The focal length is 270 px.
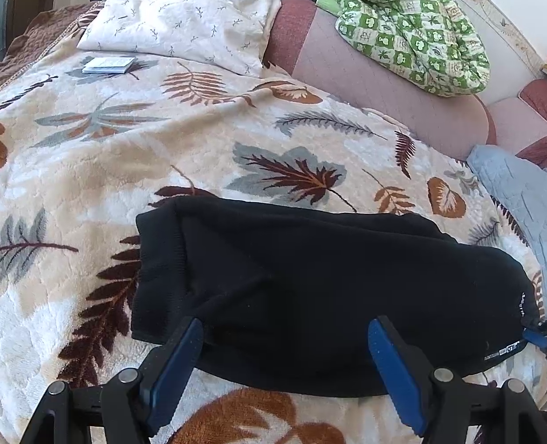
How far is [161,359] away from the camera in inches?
2.84

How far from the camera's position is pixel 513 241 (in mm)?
396

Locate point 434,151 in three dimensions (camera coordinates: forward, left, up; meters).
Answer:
(0.615, -0.421, 0.196)

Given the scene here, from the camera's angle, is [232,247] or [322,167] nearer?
[232,247]

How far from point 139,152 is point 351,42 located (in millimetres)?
542

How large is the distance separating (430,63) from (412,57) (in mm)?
50

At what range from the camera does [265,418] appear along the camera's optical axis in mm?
138

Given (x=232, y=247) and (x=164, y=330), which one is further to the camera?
(x=232, y=247)

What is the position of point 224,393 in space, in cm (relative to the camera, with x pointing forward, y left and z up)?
(14.1, 3.2, -10.4)

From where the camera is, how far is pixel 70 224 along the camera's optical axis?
16.1 centimetres

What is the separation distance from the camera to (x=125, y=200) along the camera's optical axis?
0.20 meters

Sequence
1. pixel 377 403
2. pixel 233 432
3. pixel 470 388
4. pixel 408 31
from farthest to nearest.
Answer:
pixel 408 31 → pixel 377 403 → pixel 233 432 → pixel 470 388

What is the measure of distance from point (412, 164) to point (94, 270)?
0.52m

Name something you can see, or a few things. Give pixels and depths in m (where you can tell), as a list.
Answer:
- leaf-patterned blanket (65, 161): 0.179 m
- small booklet (108, 65): 0.341 m
- green patterned cloth (407, 15)
- white pillow (185, 15)

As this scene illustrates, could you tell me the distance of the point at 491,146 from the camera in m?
0.60

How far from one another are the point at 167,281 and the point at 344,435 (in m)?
0.16

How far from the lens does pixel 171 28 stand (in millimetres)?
388

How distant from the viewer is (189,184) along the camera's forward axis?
241mm
